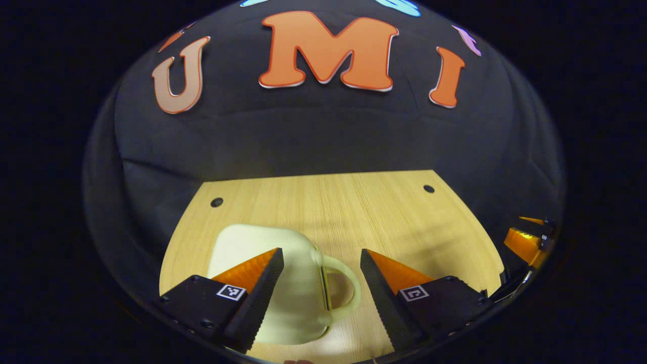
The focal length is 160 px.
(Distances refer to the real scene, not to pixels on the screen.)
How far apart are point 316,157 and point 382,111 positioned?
26.6 cm

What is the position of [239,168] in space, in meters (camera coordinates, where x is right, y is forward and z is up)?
(-0.289, 0.511, 0.065)

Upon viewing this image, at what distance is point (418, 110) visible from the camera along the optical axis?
39.5 centimetres

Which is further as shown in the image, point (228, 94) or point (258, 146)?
point (258, 146)

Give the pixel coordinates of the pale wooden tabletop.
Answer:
[354, 207]

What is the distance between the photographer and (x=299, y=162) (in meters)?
0.52

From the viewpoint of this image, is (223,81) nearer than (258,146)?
Yes

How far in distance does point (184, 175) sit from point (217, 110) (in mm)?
380

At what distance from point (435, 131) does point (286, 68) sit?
1.746 ft

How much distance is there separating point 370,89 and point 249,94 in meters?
0.32

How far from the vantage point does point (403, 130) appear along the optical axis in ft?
1.49

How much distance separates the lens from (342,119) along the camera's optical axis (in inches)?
16.38

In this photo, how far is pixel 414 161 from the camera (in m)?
0.55

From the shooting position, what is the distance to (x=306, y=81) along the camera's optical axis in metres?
0.33

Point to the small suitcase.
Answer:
(283, 283)

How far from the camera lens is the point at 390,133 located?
1.518 feet

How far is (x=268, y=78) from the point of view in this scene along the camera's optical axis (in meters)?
0.30

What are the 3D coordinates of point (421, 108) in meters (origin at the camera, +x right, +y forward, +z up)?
(0.312, 0.390, 0.273)
